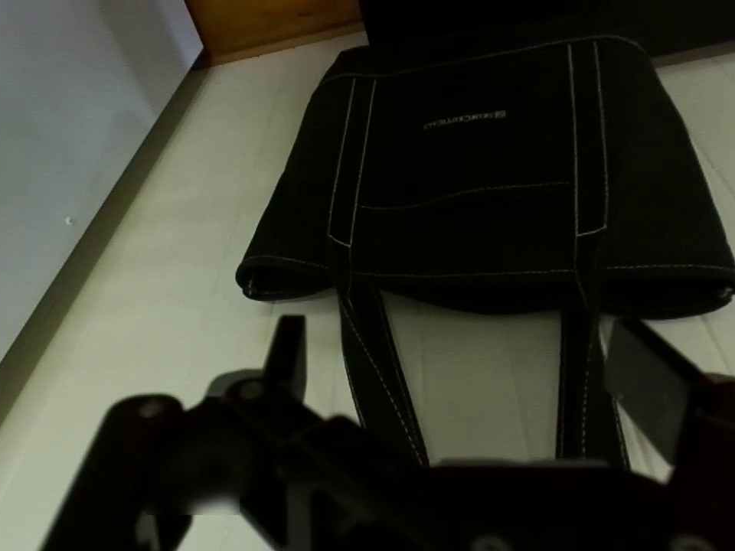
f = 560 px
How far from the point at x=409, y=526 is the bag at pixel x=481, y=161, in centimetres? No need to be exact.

About 53 cm, straight-line.

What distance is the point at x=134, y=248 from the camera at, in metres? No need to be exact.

About 0.81 m from the camera.

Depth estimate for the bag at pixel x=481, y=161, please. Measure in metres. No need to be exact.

It's 0.57 m away.

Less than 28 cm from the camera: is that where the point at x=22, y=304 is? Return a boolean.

False

